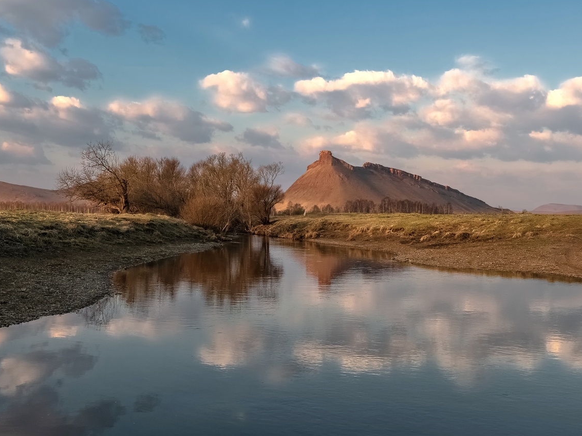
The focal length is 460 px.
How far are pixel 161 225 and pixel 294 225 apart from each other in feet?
94.4

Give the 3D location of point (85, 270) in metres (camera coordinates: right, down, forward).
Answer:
(-10.29, 2.63, 22.69)

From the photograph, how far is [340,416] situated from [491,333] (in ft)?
23.2

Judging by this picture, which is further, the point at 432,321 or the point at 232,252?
the point at 232,252

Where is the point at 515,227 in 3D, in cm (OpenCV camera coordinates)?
(1962, 84, 4136)

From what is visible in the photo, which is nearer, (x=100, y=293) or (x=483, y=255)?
(x=100, y=293)

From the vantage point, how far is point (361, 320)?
46.7 feet

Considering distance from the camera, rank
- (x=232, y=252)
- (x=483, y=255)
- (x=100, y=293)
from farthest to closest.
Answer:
(x=232, y=252), (x=483, y=255), (x=100, y=293)

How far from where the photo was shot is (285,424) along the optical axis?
733 centimetres

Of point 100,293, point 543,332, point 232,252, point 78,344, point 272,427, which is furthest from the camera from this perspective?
point 232,252

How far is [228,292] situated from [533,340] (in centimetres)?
1110

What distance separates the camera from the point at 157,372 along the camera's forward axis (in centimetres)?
934

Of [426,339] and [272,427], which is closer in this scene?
[272,427]

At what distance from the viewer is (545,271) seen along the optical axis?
2598 cm

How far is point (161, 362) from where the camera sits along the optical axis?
32.5ft

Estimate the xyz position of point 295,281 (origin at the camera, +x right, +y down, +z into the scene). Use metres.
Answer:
(0.19, 3.16, 23.04)

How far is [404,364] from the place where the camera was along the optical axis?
10264 mm

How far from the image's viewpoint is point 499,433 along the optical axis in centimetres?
732

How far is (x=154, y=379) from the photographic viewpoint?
29.5 feet

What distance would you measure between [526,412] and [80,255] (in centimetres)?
2521

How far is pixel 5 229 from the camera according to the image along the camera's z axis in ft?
81.8

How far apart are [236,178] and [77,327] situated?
6362 centimetres

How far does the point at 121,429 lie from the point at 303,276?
18464 millimetres
